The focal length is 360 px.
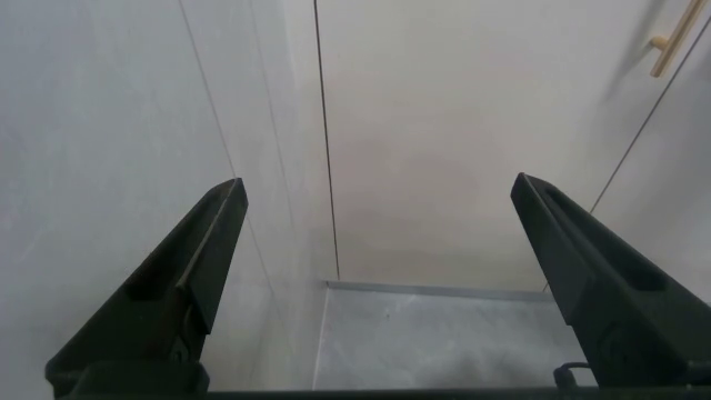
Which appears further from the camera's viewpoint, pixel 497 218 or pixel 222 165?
pixel 497 218

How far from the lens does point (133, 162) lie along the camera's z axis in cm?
14.6

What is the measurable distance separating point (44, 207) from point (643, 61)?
507 millimetres

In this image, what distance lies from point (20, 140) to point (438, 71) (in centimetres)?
36.5

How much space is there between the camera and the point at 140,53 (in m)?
0.14

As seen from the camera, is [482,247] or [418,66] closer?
[418,66]

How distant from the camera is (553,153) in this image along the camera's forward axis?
0.47m

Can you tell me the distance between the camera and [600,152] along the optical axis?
47.1cm

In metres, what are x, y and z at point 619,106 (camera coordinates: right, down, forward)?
(0.308, -0.115, 0.421)

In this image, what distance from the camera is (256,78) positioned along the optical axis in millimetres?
275

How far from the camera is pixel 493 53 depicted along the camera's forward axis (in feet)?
1.24

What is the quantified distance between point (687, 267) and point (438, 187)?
49.3cm

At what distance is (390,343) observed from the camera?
0.74 meters

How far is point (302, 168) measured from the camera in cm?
48.1

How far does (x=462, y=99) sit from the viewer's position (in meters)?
0.42

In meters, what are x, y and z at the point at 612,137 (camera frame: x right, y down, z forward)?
(0.323, -0.084, 0.453)

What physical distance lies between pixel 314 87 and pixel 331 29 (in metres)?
0.07

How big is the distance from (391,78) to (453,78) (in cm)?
6.8

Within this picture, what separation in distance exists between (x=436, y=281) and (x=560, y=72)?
432 mm

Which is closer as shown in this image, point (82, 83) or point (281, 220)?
point (82, 83)

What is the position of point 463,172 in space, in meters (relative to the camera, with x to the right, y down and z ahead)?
(0.149, -0.043, 0.499)

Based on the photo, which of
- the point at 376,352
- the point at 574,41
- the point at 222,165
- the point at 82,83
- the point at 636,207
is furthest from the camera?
the point at 376,352

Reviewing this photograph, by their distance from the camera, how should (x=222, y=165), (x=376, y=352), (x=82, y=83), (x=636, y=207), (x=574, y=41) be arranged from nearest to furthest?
(x=82, y=83) < (x=222, y=165) < (x=574, y=41) < (x=636, y=207) < (x=376, y=352)
